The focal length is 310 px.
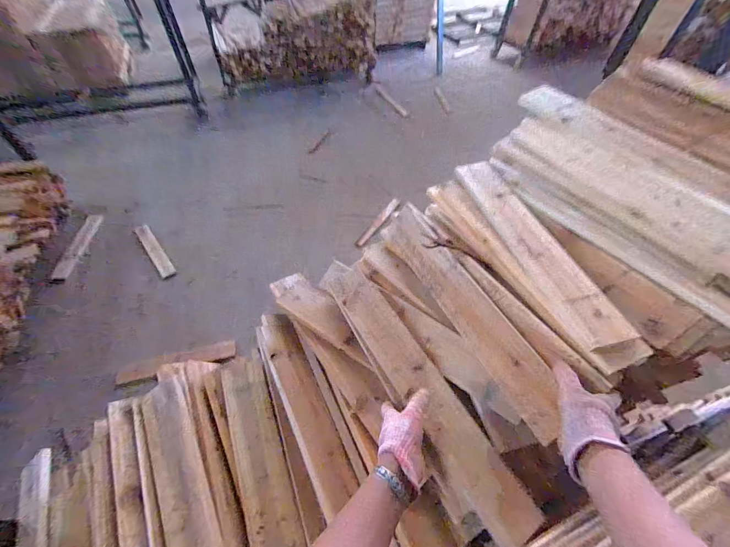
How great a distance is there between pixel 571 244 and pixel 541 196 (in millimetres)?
130

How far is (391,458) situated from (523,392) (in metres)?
0.250

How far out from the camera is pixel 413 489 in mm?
409

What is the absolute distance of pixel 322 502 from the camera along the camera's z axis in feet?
1.680

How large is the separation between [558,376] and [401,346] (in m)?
0.265

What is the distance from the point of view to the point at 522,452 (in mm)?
520

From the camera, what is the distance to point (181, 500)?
54.1 cm

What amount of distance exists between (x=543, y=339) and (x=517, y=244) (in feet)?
0.641

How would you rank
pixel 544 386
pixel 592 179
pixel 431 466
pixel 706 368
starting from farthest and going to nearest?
pixel 706 368, pixel 592 179, pixel 431 466, pixel 544 386

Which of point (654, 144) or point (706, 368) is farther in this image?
point (706, 368)

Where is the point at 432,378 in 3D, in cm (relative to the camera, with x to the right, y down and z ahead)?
(12.7, 19.7, 58.9)

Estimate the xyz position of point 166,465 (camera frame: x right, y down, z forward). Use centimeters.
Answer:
(-37.5, 36.2, 59.1)

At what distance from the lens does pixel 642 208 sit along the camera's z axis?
55.8 cm

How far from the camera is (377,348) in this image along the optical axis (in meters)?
0.621

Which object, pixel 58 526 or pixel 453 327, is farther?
pixel 58 526

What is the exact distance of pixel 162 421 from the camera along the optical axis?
64.0 centimetres

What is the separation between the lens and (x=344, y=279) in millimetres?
731

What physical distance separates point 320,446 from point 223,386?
0.857ft

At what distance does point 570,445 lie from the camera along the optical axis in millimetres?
384

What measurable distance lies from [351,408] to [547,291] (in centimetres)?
42.1

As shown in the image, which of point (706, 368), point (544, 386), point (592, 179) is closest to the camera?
point (544, 386)

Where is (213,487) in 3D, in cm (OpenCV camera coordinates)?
(-26.9, 38.2, 55.7)

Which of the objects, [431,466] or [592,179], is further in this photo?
[592,179]
